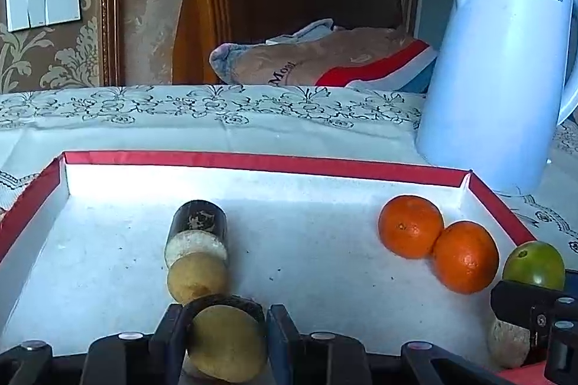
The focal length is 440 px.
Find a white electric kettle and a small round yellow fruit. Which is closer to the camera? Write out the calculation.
White electric kettle: at (501, 94), depth ≈ 34.4 cm
Small round yellow fruit: at (225, 339), depth ≈ 13.9 cm
Comparison: 13.9 < 34.4
Closer: small round yellow fruit
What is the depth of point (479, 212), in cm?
30.2
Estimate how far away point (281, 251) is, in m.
0.272
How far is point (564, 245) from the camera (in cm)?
29.3
